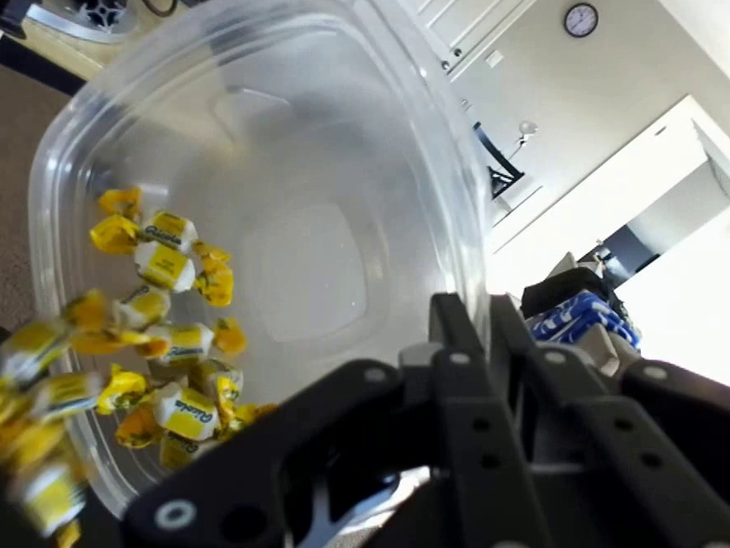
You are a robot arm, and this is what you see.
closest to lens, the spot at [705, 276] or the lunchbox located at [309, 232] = The lunchbox located at [309, 232]
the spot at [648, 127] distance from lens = 4.30 m
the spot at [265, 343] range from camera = 0.22 m
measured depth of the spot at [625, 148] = 4.36 m
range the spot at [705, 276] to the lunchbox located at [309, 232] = 4.66 m
